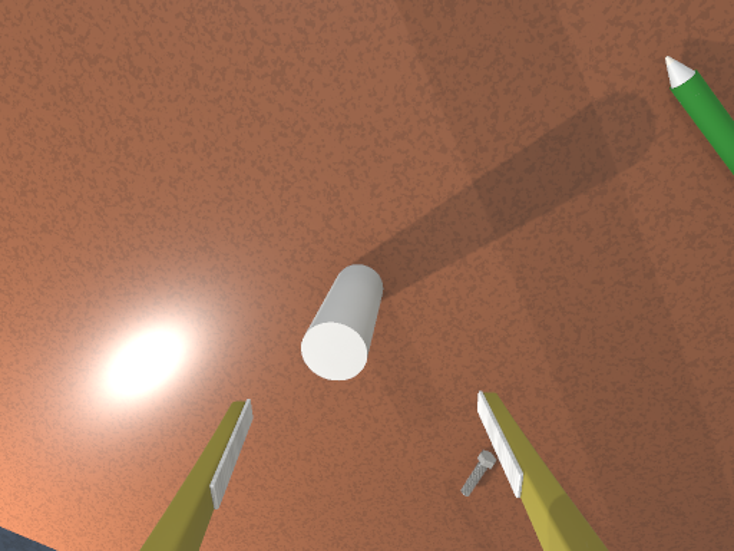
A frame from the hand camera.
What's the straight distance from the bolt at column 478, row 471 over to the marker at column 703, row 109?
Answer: 11.3 inches
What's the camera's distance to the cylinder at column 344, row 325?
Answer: 7.7 inches
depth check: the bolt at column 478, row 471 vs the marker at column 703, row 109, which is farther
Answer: The bolt
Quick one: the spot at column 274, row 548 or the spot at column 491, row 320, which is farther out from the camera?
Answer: The spot at column 274, row 548
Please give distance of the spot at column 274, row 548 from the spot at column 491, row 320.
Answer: 13.3 inches
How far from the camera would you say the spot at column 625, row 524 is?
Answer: 13.0 inches
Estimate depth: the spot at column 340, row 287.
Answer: 9.4 inches
